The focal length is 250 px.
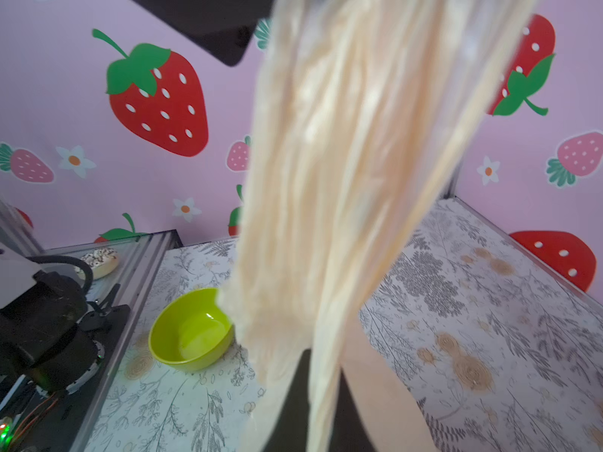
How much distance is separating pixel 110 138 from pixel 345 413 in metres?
0.628

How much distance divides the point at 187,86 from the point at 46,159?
308 millimetres

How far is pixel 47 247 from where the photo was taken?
24.52 inches

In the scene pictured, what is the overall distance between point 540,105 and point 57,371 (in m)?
0.829

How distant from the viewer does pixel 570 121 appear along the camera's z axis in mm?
385

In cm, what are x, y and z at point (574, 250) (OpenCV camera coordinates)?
(47.6, 4.0, 40.8)

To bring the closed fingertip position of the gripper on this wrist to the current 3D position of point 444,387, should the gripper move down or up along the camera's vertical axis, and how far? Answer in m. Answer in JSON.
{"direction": "down", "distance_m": 0.140}

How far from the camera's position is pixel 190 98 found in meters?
0.500

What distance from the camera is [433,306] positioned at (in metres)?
0.397

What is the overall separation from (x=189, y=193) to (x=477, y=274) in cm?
61.6

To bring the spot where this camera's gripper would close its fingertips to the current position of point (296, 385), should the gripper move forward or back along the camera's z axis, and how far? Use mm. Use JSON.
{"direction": "back", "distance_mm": 20}

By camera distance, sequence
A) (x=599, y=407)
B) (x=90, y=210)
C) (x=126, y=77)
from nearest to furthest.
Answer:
(x=599, y=407), (x=126, y=77), (x=90, y=210)

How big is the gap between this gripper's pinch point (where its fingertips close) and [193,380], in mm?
333

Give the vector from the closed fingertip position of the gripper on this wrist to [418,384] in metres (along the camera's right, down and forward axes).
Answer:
(0.144, 0.139, 0.219)

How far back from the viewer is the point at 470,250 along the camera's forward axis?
48.5 cm

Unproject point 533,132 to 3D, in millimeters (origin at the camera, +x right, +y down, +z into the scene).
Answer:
(441, -167, 444)

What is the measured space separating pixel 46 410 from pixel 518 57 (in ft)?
2.933

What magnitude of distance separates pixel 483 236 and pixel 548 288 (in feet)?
0.463

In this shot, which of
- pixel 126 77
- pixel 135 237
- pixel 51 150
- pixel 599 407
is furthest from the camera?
pixel 135 237

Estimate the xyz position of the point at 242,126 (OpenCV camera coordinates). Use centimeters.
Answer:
(-12.3, -19.7, 53.9)

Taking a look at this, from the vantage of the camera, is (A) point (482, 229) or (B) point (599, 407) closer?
(B) point (599, 407)

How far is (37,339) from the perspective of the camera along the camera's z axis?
300 mm

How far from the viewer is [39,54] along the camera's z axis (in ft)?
1.443

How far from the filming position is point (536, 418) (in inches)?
10.65

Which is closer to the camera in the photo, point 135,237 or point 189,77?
point 189,77

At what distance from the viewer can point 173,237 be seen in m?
0.637
